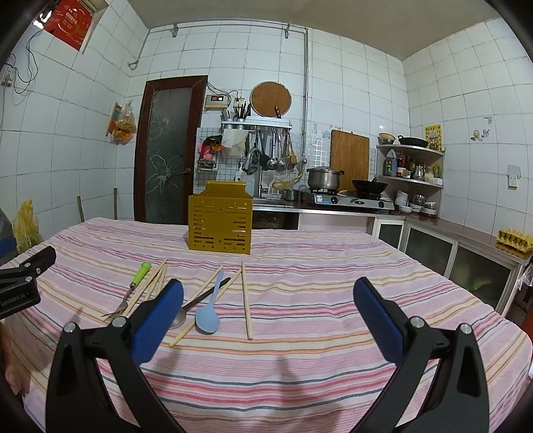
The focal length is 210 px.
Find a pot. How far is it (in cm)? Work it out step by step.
Position in the image: (322, 178)
Endpoints: (324, 189), (325, 166)
Apparent size = sqrt((325 - 324)**2 + (189 - 166)**2) = 23 px
Actual size ~ 16.7 cm
Depth = focal length * actual size / apparent size = 210 * 16.7 / 23 = 152.5 cm
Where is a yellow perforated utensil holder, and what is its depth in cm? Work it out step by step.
Position in the image: (221, 211)
Endpoints: (188, 215), (251, 218)
Apparent size = sqrt((251 - 188)**2 + (218 - 215)**2) = 63 px
Actual size ~ 14.9 cm
Depth = focal length * actual size / apparent size = 210 * 14.9 / 63 = 49.7 cm
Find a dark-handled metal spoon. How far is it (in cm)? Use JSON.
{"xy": [199, 298], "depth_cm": 27.1}
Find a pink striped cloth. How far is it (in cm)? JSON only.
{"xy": [313, 369], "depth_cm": 16.0}
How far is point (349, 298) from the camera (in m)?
0.290
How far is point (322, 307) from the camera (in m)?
0.273
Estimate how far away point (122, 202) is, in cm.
166.0
